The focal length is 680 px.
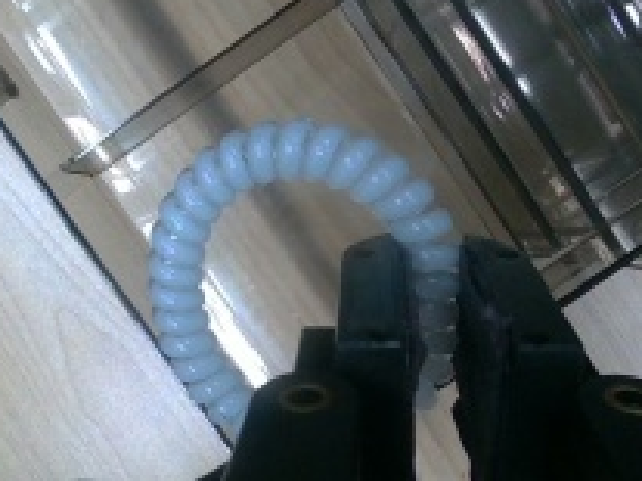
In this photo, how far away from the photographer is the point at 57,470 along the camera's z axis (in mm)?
216

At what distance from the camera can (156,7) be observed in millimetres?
213

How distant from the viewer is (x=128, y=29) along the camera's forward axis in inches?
8.40

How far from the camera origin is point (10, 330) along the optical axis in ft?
0.706

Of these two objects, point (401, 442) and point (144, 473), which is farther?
point (144, 473)

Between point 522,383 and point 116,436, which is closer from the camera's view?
point 522,383

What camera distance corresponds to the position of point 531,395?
74 mm

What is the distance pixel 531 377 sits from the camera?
73mm

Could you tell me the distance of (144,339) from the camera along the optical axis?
0.215 meters

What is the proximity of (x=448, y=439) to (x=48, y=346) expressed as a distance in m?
0.131

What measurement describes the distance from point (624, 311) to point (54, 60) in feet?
0.650

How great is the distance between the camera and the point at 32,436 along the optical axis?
0.216 m

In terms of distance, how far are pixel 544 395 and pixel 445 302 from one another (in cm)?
2.8

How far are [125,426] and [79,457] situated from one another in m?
0.018

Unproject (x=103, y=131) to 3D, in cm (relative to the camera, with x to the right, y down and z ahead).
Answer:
(-6.7, -3.3, 21.4)

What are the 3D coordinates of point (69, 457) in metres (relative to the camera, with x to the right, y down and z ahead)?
(-0.079, 0.069, 0.216)
